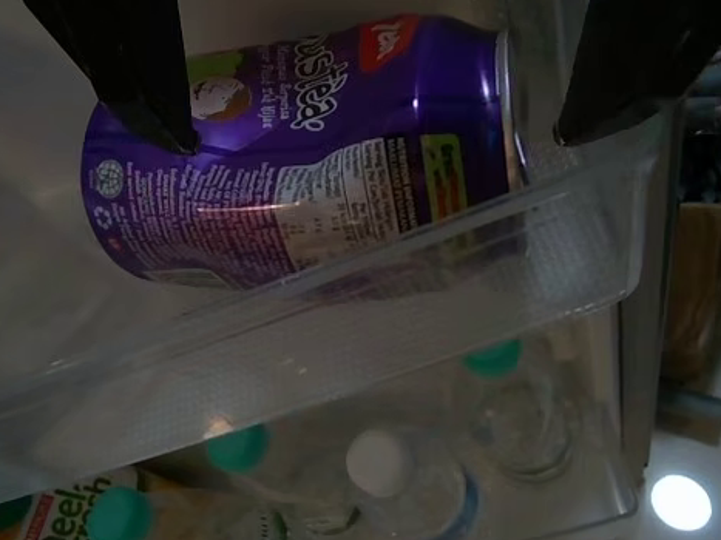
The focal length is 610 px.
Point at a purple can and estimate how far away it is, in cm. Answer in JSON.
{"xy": [358, 135], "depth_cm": 12.0}
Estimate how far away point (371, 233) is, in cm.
12.6
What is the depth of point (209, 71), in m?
0.140
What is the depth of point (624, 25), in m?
0.084
